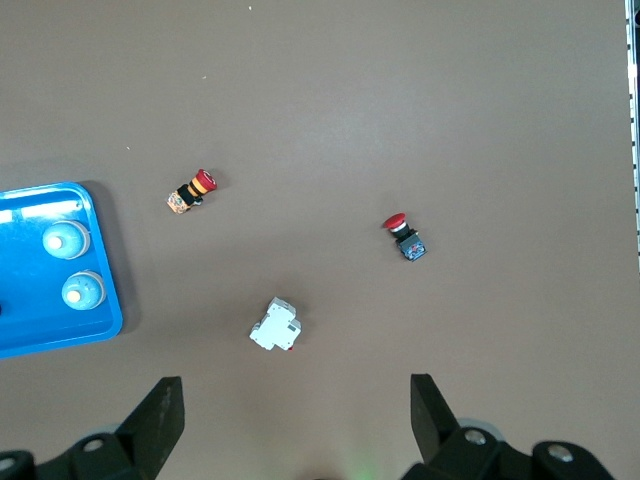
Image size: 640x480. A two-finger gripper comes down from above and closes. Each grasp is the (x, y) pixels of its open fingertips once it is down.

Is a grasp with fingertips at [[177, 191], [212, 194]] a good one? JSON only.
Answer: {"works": false, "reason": "finger_hits_object"}

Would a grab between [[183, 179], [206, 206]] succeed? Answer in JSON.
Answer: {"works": true}

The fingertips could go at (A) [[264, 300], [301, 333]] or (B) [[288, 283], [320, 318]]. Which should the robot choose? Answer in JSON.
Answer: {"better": "A", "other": "misses"}

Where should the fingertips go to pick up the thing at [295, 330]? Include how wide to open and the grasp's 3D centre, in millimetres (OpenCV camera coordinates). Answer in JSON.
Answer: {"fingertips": [[251, 320], [302, 327]], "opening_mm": 90, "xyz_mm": [-78, 143, 670]}

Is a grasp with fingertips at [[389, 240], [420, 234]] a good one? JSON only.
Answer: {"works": true}

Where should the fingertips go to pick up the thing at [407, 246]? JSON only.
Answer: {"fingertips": [[390, 244], [419, 226]]}

